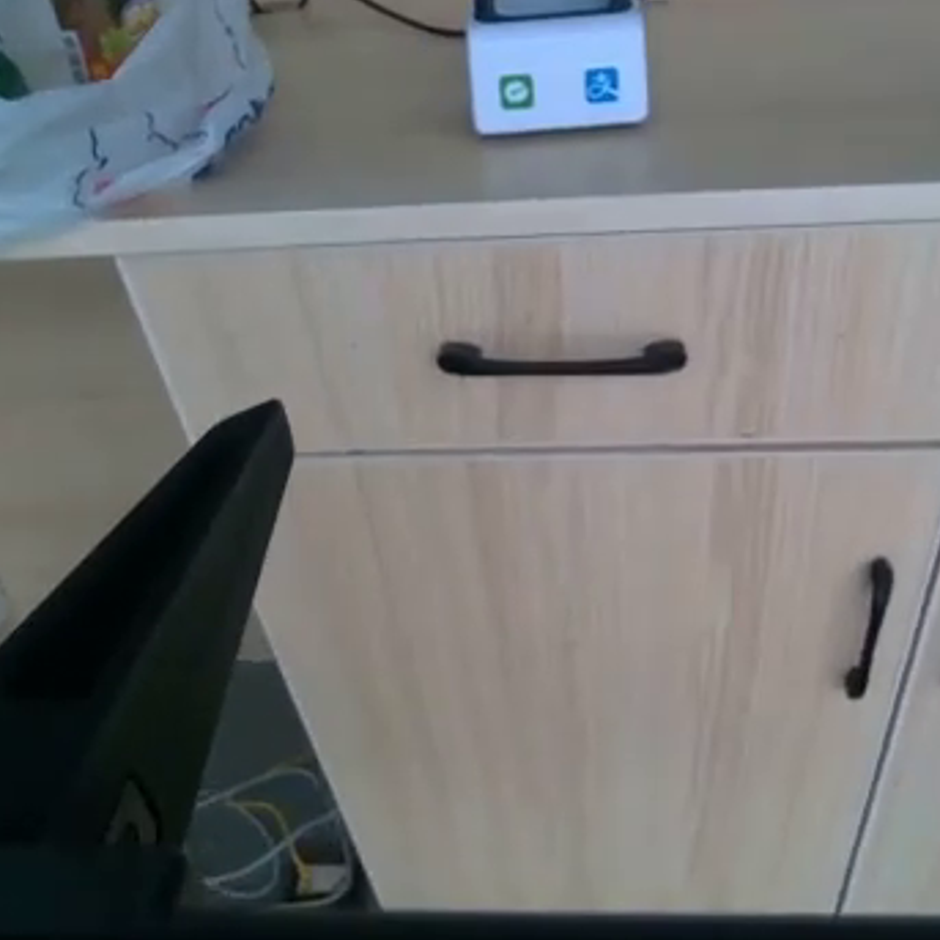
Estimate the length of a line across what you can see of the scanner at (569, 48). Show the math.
True size ~ 9.1 cm
Endpoints: (467, 54), (645, 44)
Apparent size = sqrt((645 - 467)**2 + (54 - 44)**2) = 178 px
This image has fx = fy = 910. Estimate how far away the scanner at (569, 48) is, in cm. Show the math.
Depth = focal length * true size / apparent size = 910 * 9.1 / 178 = 46.5 cm
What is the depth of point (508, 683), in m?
0.650
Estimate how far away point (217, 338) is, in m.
0.473
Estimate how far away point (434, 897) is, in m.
0.866
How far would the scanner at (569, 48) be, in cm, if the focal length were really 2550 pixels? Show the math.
Depth = focal length * true size / apparent size = 2550 * 9.1 / 178 = 130.4 cm
